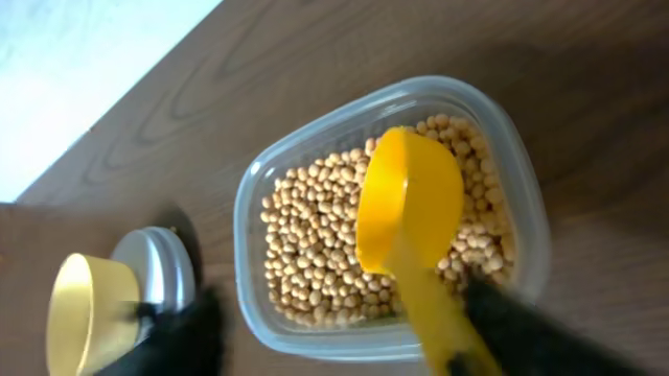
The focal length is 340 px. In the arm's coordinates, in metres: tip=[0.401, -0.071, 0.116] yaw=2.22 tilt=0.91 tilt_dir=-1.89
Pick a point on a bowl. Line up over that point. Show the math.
Bowl: pixel (377, 341)
Spot straight below the gripper: (463, 298)
Error right in the image ≈ -0.017 m
Error up in the image ≈ -0.016 m
Image right, in the arm's axes = (cos(yaw), sin(yaw)) = (cos(2.22), sin(2.22)) = (-0.605, 0.797)
Image up, in the arm's axes = (-sin(yaw), cos(yaw)) = (-0.797, -0.605)
Move = error right · image right + error up · image up = -0.017 · (-0.605, 0.797) + (-0.016) · (-0.797, -0.605) = (0.023, -0.004) m
Goal = tip + move = (0.401, -0.071) + (0.023, -0.004) = (0.424, -0.075) m
Distance to move = √(0.023² + (-0.004)²) = 0.023 m
Lined up already (within 0.02 m)? 0.023 ≥ 0.02, so no
